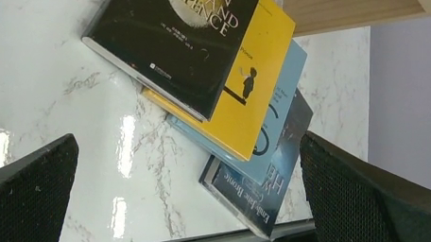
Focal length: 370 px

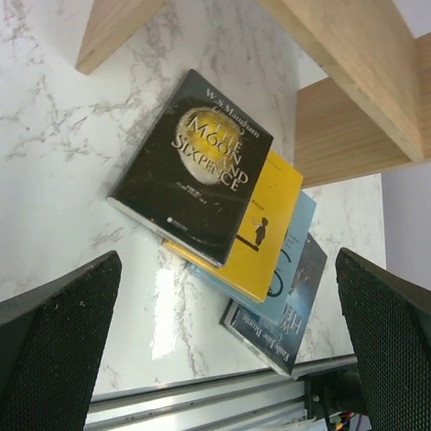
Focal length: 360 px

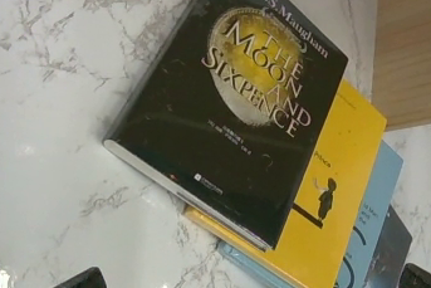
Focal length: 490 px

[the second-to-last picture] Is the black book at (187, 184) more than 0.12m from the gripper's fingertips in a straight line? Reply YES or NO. YES
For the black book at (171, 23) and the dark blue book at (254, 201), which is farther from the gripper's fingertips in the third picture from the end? the dark blue book
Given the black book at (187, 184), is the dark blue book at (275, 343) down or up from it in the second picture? down
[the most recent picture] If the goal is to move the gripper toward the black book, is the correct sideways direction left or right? left
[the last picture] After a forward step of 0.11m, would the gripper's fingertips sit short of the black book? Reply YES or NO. YES
